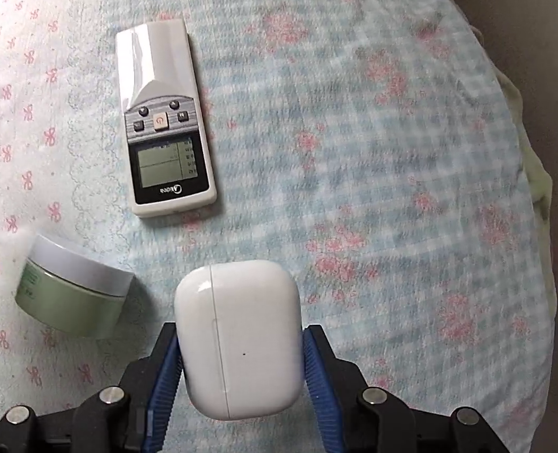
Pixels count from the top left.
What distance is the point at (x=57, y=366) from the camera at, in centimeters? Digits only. 18
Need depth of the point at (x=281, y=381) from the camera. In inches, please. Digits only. 4
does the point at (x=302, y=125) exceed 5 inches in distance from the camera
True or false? True.
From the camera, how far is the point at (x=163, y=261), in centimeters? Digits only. 21
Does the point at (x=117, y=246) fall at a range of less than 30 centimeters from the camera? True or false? True.
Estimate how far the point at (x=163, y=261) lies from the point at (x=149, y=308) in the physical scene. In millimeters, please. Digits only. 33
